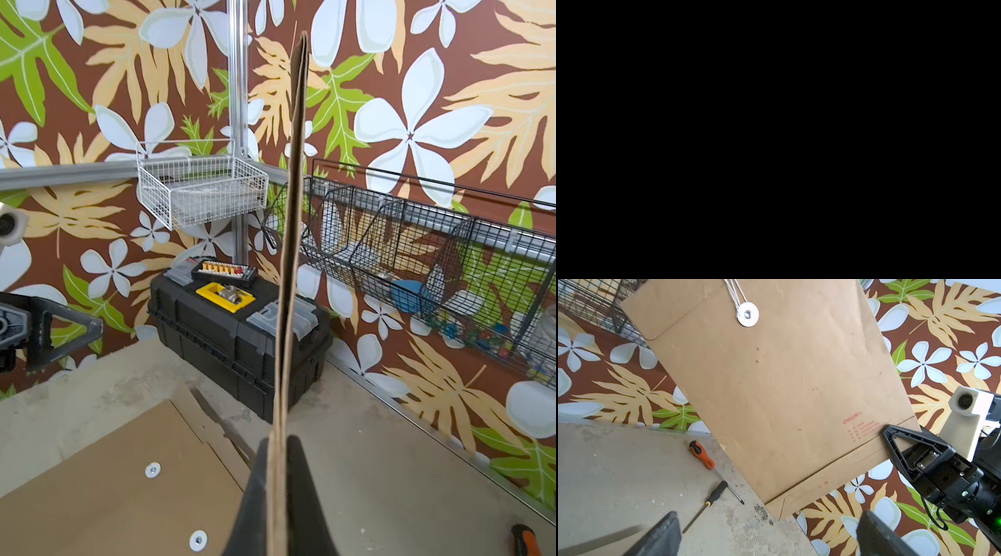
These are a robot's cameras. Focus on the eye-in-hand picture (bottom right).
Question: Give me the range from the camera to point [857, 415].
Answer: I'd say 10.5 in.

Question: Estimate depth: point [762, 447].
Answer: Approximately 10.5 in.

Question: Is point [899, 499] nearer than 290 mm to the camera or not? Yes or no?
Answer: No

